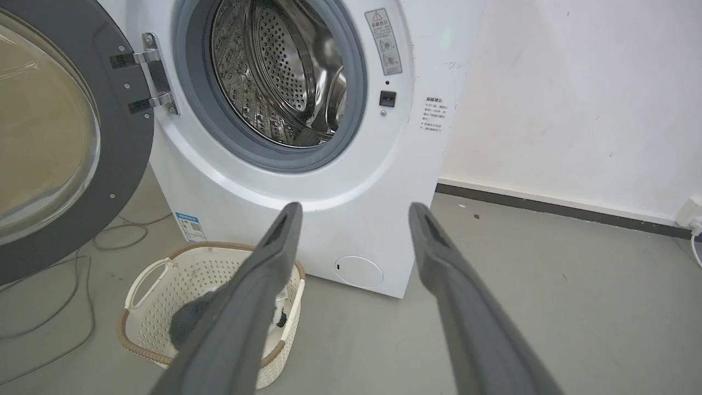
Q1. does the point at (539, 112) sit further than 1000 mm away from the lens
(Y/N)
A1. N

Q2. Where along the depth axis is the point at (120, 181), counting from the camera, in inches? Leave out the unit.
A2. 18

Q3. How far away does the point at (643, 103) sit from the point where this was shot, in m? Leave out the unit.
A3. 0.69

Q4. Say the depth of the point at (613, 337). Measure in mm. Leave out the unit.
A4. 599

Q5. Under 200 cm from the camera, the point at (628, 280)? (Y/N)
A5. Y

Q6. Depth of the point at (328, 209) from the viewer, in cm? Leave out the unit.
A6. 53

